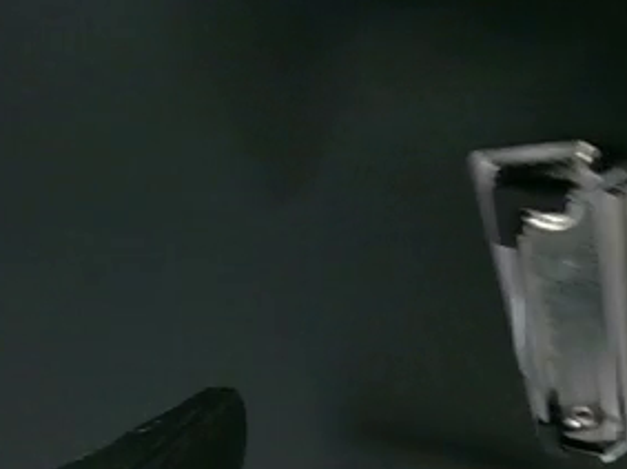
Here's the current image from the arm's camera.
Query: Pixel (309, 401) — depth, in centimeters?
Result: Pixel (309, 401) appears at a camera distance of 22.9cm.
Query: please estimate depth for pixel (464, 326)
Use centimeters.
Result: The z-distance from the camera to pixel (464, 326) is 19.6cm.
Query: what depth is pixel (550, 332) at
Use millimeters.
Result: The depth of pixel (550, 332) is 191mm.
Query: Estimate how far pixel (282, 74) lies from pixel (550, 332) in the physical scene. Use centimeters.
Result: Straight-line distance, pixel (550, 332) to pixel (282, 74): 8.4cm.
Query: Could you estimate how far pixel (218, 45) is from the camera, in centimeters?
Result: From the lens, pixel (218, 45) is about 15.4cm away.
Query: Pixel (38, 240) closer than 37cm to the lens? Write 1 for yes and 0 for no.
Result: 1
